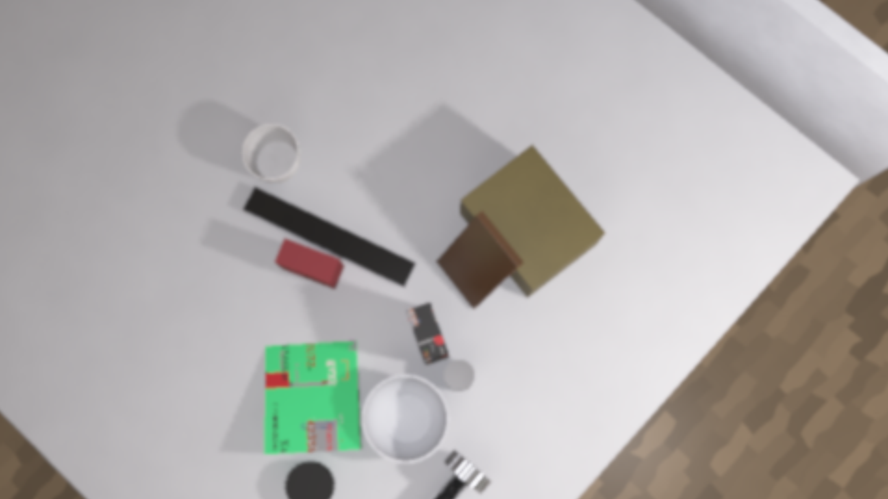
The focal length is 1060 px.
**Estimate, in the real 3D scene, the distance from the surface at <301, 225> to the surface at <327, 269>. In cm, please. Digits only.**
7.3

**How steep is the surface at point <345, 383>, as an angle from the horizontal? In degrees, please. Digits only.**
16

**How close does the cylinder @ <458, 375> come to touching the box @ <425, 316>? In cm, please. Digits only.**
0.6

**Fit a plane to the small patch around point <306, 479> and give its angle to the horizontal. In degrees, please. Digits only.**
0

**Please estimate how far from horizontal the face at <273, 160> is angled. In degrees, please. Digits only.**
0

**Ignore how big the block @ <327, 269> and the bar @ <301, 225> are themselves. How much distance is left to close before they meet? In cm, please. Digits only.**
0.6

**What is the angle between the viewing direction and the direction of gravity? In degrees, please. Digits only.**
9

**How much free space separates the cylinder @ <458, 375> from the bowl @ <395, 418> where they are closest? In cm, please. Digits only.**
1.0

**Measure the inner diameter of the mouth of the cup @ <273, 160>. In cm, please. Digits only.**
5.6

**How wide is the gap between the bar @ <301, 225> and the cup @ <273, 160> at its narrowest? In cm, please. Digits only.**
1.0

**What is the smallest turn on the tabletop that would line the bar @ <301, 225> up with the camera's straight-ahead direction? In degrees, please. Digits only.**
61

